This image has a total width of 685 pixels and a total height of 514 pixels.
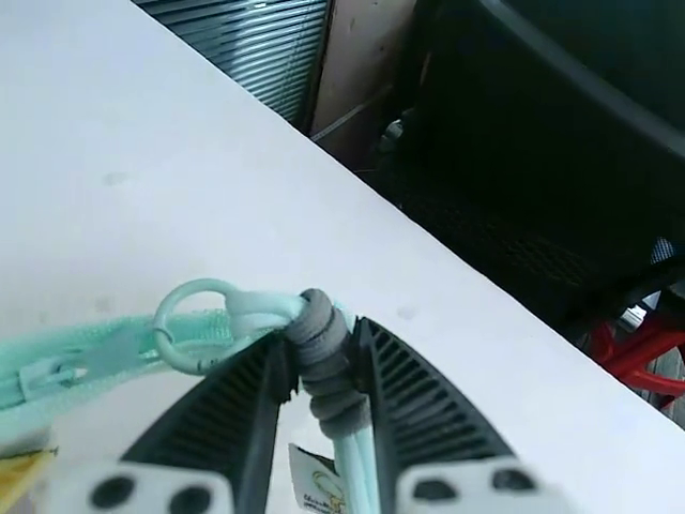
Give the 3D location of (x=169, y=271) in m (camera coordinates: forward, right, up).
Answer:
(0.385, -0.146, -0.011)

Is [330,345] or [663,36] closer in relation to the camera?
[330,345]

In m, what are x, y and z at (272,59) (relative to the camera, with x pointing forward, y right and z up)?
(1.196, -0.200, 0.489)

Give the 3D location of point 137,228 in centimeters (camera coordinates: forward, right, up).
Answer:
(40.3, -18.0, 2.4)

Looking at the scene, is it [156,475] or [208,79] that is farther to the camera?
[208,79]

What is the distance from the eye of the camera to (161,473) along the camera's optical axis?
75 millimetres

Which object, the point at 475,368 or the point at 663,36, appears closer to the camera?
the point at 475,368

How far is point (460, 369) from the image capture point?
0.41 m

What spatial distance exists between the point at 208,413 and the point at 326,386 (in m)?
0.04

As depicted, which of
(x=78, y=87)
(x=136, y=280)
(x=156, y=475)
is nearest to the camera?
(x=156, y=475)

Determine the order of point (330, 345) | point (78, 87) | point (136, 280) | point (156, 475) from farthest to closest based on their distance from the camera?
point (78, 87) > point (136, 280) > point (330, 345) > point (156, 475)

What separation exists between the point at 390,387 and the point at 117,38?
618 mm

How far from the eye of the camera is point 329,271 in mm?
432

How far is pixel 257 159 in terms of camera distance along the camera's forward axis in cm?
50.2

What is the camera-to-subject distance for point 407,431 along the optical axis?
0.09m

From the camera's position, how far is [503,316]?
1.507 ft

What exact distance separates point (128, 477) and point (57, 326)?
30.9 centimetres

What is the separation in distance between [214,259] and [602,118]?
0.44m

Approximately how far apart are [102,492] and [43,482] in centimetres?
26.4

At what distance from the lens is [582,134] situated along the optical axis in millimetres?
571

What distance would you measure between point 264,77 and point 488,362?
1025mm

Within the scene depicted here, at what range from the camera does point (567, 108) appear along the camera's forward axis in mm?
556

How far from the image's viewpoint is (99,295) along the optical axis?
1.169 ft
